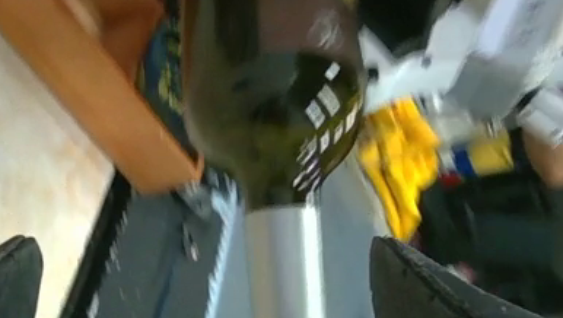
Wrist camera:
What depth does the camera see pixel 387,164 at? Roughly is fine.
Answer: around 42 inches
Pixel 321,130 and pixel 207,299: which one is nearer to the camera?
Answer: pixel 321,130
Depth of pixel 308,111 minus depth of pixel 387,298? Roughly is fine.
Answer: around 4 inches
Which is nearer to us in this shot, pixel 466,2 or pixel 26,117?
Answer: pixel 466,2
